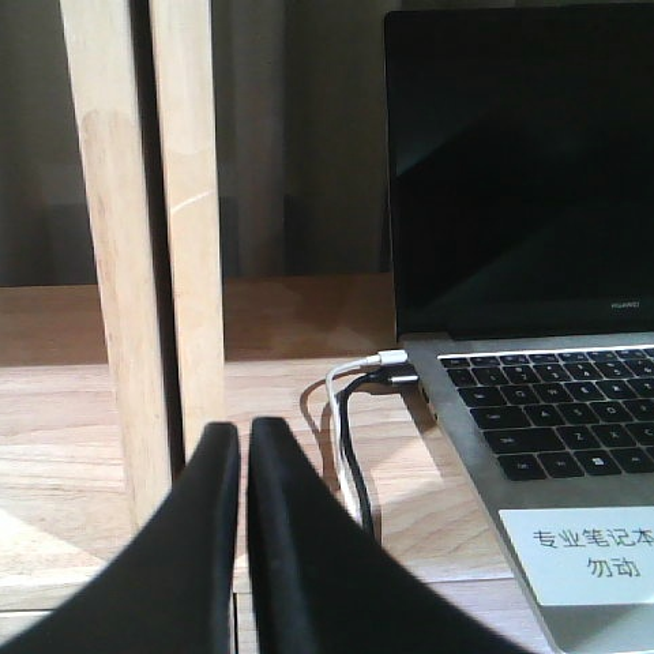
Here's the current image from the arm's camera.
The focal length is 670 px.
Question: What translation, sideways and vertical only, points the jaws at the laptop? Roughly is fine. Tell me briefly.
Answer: 20 centimetres right and 2 centimetres up to line up with the laptop.

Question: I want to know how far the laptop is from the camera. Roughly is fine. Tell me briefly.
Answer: Estimated at 44 centimetres.

